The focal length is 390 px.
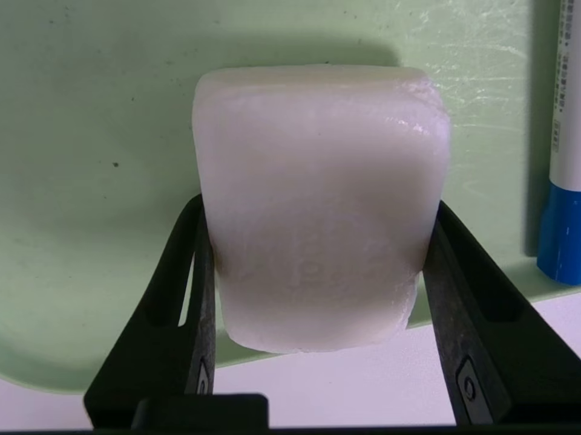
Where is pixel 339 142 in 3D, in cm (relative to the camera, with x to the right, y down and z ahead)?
(1.2, -1.8, 9.3)

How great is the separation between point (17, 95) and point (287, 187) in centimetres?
7.7

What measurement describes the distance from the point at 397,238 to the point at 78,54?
9.6cm

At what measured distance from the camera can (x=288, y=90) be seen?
0.294ft

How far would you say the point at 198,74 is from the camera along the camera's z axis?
0.102 meters

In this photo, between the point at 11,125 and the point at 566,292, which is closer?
the point at 11,125

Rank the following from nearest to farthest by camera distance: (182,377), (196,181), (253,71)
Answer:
(182,377)
(253,71)
(196,181)

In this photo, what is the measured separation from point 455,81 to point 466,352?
0.228 ft

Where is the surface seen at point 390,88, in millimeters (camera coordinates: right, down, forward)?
(23, -30, 91)

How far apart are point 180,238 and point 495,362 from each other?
7.9 cm

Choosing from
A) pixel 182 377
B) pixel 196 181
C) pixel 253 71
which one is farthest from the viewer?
pixel 196 181

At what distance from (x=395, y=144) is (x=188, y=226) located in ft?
0.197

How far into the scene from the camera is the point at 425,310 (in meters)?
0.144

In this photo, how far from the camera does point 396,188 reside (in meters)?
0.099

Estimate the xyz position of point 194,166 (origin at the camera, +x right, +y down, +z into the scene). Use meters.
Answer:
(-0.029, -0.015, 0.117)

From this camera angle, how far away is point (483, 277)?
0.308 ft

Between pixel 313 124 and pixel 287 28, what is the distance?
2.7cm

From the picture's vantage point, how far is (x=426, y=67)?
104 millimetres

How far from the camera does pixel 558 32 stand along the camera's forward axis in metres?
0.094

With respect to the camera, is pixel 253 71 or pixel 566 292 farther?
pixel 566 292

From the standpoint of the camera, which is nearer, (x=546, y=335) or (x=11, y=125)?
(x=546, y=335)

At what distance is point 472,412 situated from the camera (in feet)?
0.271

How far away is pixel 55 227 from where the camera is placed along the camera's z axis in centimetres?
12.7
